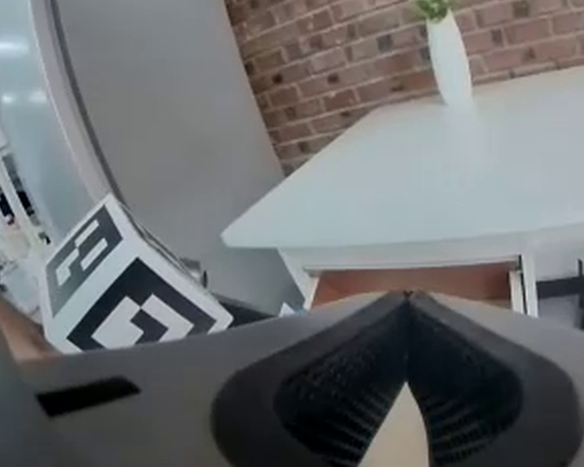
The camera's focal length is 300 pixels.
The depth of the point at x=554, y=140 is 24.2 cm.
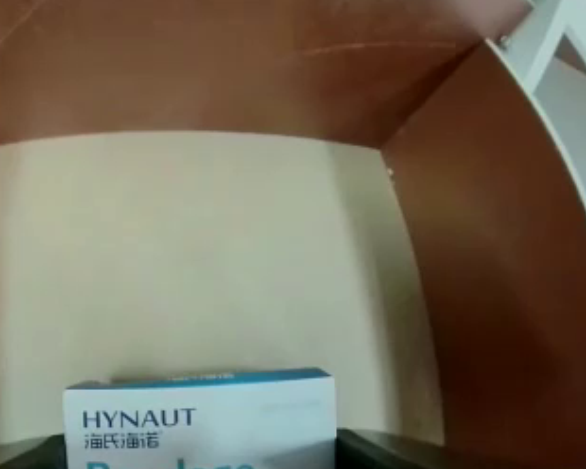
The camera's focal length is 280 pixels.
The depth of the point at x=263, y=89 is 14.4 cm.
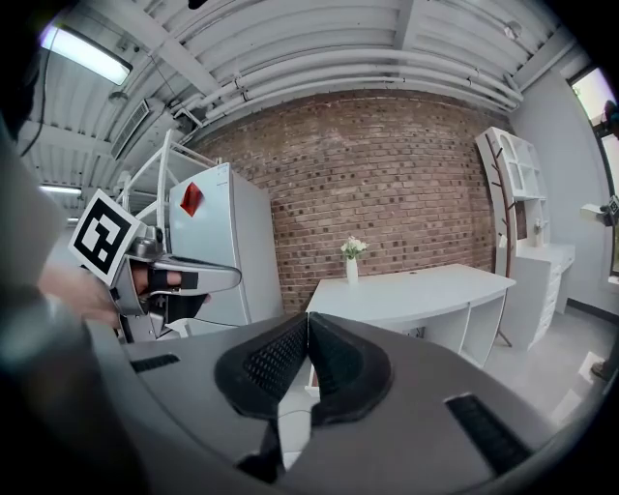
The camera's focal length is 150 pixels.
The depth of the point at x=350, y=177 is 109.0 cm.
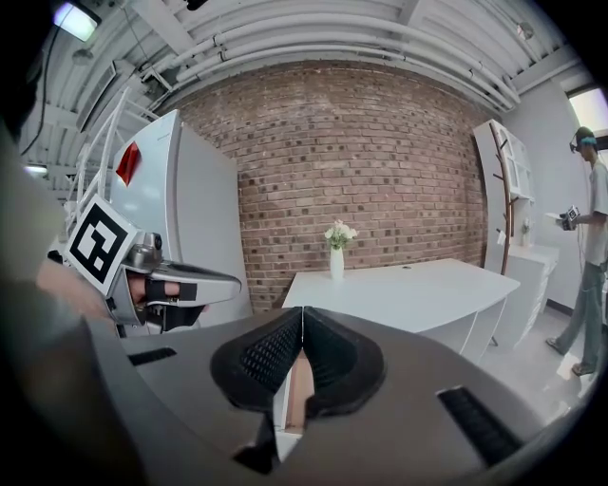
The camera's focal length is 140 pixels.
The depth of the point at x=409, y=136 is 77.8 cm.
